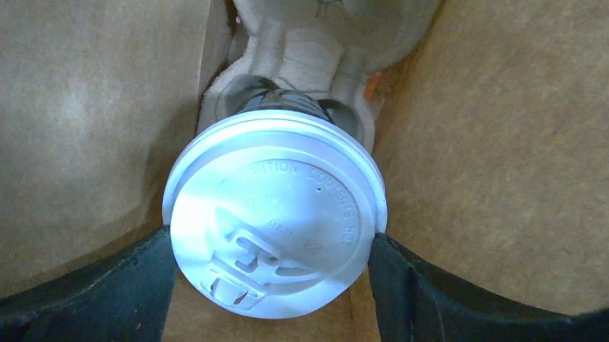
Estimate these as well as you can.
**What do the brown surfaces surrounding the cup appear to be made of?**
Cardboard or brown paper

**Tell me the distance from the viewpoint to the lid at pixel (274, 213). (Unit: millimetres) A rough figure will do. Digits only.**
133

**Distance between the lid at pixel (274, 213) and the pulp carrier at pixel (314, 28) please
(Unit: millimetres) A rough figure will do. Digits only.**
124

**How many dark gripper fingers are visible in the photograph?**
Two

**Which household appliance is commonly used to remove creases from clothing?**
An iron

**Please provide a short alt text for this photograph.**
A gripper holds a cup with a pale lid above a brown surface, beside a moulded carrier.

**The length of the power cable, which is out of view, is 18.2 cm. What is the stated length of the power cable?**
18.2 cm

